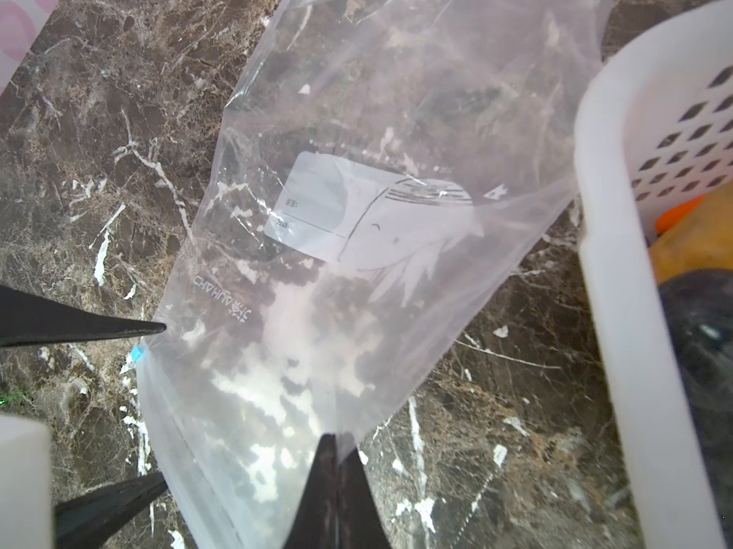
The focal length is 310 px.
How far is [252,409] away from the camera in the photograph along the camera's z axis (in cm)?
22.4

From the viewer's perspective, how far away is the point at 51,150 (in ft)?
1.001

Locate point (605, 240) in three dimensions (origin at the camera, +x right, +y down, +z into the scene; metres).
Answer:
(0.074, -0.010, 0.105)

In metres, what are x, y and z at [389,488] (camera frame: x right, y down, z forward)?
(0.013, 0.130, 0.202)

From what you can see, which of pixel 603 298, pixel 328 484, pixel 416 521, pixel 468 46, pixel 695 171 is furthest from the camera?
pixel 468 46

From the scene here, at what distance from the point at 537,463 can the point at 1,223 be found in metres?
0.544

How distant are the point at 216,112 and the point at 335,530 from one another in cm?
30.9

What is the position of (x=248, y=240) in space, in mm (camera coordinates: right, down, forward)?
(-98, -26, 245)

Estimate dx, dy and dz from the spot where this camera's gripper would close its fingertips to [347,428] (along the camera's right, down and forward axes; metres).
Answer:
(-0.003, 0.048, 0.118)

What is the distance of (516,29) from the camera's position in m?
0.229

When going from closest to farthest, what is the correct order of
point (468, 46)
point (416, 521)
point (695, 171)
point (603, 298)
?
point (603, 298) → point (695, 171) → point (416, 521) → point (468, 46)

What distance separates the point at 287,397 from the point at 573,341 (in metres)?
0.187

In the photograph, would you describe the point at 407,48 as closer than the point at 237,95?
Yes

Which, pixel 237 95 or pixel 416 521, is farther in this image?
pixel 237 95

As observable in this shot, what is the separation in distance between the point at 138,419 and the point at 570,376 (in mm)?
320

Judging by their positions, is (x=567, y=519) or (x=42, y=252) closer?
(x=567, y=519)

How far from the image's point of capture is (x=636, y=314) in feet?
0.330

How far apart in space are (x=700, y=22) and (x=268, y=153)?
0.778ft

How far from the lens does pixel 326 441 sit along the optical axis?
8.6cm

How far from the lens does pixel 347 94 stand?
24.7 centimetres

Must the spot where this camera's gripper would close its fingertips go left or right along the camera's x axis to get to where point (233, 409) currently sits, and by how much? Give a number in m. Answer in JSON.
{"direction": "left", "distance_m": 0.091}

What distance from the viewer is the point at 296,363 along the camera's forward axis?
0.733 feet

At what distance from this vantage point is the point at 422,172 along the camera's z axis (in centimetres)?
22.7

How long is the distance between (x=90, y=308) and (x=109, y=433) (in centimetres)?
10.8

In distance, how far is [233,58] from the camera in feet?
0.899

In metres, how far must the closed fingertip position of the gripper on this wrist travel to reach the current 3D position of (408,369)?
0.123

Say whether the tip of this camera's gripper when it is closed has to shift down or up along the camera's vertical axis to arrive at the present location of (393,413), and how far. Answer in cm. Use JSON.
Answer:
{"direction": "down", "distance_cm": 3.6}
